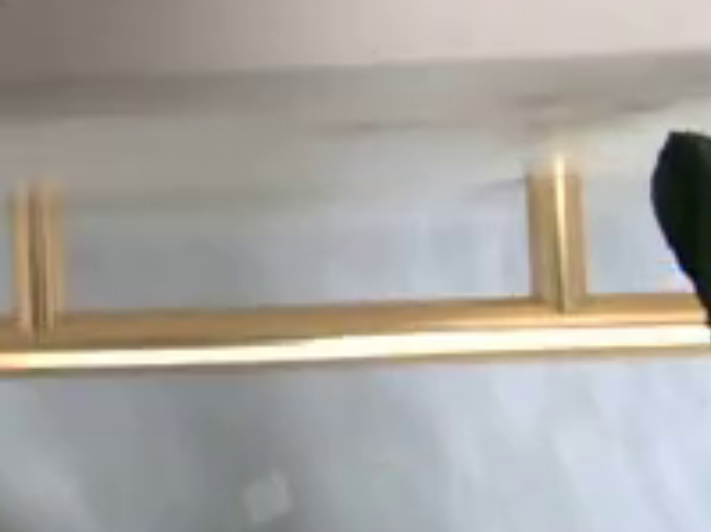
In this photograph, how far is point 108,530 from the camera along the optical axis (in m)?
0.270

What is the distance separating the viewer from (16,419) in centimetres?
27.1

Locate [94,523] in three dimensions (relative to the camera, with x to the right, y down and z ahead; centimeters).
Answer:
(-6.1, 6.0, 26.9)

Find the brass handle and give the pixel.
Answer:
(305, 337)

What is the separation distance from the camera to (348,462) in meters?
0.275

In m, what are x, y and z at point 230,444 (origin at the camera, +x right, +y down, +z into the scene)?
(-0.030, 0.041, 0.273)

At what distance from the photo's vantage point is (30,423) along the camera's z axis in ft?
0.888

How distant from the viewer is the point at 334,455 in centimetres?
27.5

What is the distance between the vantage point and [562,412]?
0.281 metres

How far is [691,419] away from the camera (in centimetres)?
28.4

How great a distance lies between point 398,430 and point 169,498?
2.15 inches

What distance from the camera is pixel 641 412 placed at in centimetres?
28.4
